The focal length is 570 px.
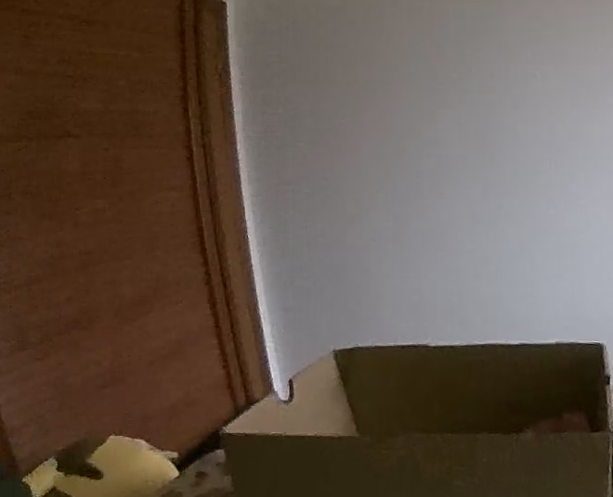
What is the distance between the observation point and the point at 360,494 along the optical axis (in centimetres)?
39.8

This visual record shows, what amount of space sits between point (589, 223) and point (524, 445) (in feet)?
5.959

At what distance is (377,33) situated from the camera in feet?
7.308

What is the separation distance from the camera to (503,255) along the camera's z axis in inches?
81.74

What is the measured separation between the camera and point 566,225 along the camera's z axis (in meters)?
1.954

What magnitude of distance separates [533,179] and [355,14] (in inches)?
39.89

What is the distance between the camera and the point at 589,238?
75.54 inches

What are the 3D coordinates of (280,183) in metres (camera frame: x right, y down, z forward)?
(-0.122, -0.286, 2.496)

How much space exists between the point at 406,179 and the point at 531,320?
739mm

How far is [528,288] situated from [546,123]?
64.0cm

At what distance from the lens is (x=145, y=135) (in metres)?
1.244

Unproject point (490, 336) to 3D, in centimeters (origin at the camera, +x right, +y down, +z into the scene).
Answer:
(71.8, 33.6, 213.1)

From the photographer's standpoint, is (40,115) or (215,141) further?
(215,141)

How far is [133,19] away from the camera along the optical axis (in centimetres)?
120.8

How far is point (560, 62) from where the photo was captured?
190.7 cm

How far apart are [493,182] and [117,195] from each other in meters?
1.422

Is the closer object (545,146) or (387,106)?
(545,146)

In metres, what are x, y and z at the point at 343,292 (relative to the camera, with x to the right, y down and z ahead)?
(0.155, 0.187, 2.410)

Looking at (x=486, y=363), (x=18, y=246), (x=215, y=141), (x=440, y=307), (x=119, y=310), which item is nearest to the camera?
(x=486, y=363)

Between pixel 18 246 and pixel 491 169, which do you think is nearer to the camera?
pixel 18 246

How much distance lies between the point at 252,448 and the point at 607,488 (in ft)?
0.896

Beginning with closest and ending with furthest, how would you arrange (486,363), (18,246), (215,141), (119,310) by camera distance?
(486,363) < (18,246) < (119,310) < (215,141)

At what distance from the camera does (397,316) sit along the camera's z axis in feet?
7.575
